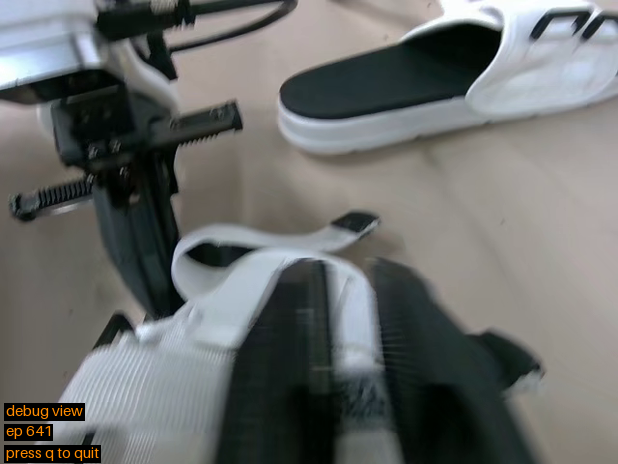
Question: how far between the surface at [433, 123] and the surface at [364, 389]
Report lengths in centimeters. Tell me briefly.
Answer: It comes to 20.4 centimetres.

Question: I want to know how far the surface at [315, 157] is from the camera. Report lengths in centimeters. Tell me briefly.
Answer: Looks like 24.3 centimetres.

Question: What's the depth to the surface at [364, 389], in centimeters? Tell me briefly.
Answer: The depth is 6.5 centimetres.

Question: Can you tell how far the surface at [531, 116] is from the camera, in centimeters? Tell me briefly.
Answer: 25.1 centimetres from the camera.

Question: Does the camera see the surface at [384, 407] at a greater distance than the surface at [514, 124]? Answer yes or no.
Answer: No

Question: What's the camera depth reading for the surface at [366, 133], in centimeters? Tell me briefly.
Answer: It's roughly 22.5 centimetres from the lens.

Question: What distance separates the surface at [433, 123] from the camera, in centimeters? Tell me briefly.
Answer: I'd estimate 23.3 centimetres.

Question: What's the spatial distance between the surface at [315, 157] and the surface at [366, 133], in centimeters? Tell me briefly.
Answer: About 3.6 centimetres, straight-line.

